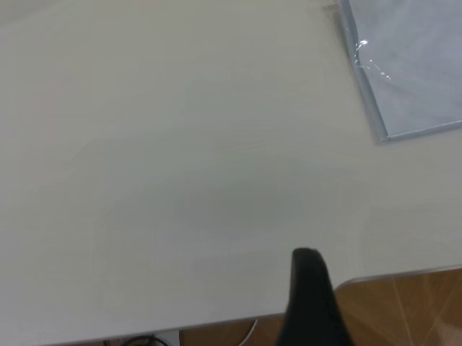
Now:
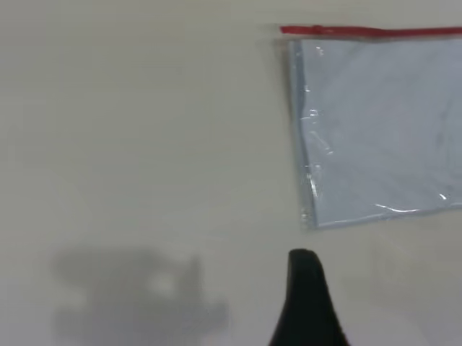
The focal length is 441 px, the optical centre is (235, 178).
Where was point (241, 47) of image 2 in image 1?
[297, 14]
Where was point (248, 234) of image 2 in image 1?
[322, 149]
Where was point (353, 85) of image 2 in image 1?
[402, 24]
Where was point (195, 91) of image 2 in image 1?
[262, 49]
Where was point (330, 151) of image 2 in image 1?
[390, 76]
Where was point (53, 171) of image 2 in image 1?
[154, 117]
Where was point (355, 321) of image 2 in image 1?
[442, 214]
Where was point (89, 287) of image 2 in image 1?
[188, 197]
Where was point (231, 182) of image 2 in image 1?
[300, 110]
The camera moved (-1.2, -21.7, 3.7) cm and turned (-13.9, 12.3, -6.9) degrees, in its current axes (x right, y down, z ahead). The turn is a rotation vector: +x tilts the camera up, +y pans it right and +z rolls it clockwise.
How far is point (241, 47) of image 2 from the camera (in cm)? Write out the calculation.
Match in image 1: (297, 14)
Lens distortion: small
With the camera's turn undone = (297, 14) rotated by (13.9, -12.3, 6.9) degrees = (232, -115)
Disparity in y = -115 − 47 = -162 px
Pixels from centre = -115 − 178 = -293 px
Depth = (focal length × move down − pixels from centre × move ahead) / disparity = (441 × (-21.7) − (-293) × 3.7) / (-162) = (-9569.7 − (-1084.1)) / (-162) = -8485.6 / (-162) = 52.4 cm
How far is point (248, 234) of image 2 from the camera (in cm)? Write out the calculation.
Match in image 1: (322, 149)
Lens distortion: small
With the camera's turn undone = (322, 149) rotated by (13.9, -12.3, 6.9) degrees = (237, 45)
Disparity in y = 45 − 234 = -189 px
Pixels from centre = 45 − 178 = -133 px
Depth = (focal length × move down − pixels from centre × move ahead) / disparity = (441 × (-21.7) − (-133) × 3.7) / (-189) = (-9569.7 − (-492.1)) / (-189) = -9077.6 / (-189) = 48.0 cm
